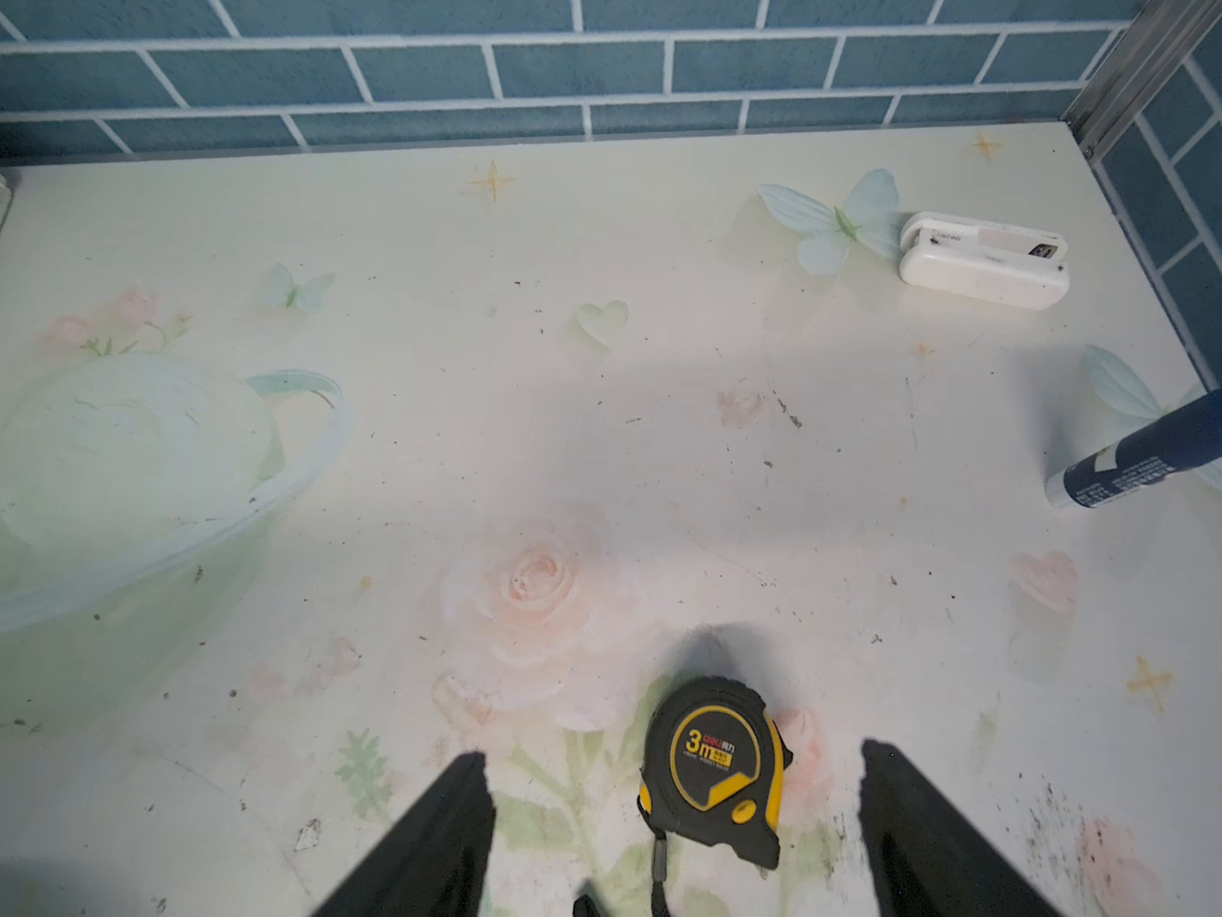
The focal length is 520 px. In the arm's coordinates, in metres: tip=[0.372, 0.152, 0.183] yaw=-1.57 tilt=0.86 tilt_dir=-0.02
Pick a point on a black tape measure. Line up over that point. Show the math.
Black tape measure: pixel (719, 756)
Spot straight below the gripper: (657, 735)
Offset right in the image: about 0.026 m
Offset up in the image: about -0.008 m
Image right, in the arm's axes = (cos(yaw), sin(yaw)) = (cos(-1.57), sin(-1.57)) = (0.001, -1.000)
Image up, in the arm's axes = (-sin(yaw), cos(yaw)) = (1.000, 0.001)
Move = offset right * image right + offset up * image up = 0.026 * (0.001, -1.000) + (-0.008) * (1.000, 0.001) = (-0.008, -0.026) m
Target = tip + move = (0.372, 0.152) + (-0.008, -0.026) = (0.364, 0.126) m
Distance to move = sqrt((-0.008)^2 + (-0.026)^2) = 0.027 m
Lined up before the move (within 0.02 m)? 0.027 >= 0.02, so no
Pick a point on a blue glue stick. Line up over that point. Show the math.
Blue glue stick: pixel (1217, 425)
Spot straight below the gripper: (657, 735)
Offset right in the image: about 0.243 m
Offset up in the image: about 0.118 m
Image right, in the arm's axes = (cos(yaw), sin(yaw)) = (cos(-1.57), sin(-1.57)) = (0.001, -1.000)
Image up, in the arm's axes = (-sin(yaw), cos(yaw)) = (1.000, 0.001)
Move = offset right * image right + offset up * image up = 0.243 * (0.001, -1.000) + 0.118 * (1.000, 0.001) = (0.118, -0.243) m
Target = tip + move = (0.372, 0.152) + (0.118, -0.243) = (0.490, -0.091) m
Distance to move = sqrt(0.118^2 + (-0.243)^2) = 0.270 m
Lined up before the move (within 0.02 m)? 0.270 >= 0.02, so no
